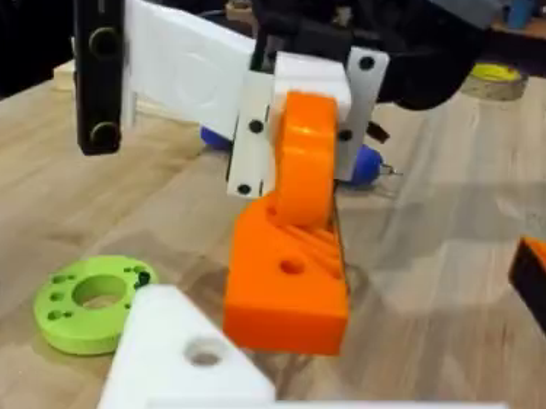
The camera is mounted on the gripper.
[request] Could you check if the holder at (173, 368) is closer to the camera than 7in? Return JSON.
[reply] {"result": true}
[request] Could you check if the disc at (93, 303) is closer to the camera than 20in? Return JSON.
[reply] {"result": true}
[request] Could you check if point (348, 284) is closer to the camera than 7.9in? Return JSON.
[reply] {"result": false}
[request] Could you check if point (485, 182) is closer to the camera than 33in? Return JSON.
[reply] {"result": true}
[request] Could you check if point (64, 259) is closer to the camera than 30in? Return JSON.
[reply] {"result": true}
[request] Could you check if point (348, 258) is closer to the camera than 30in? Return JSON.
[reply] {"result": true}
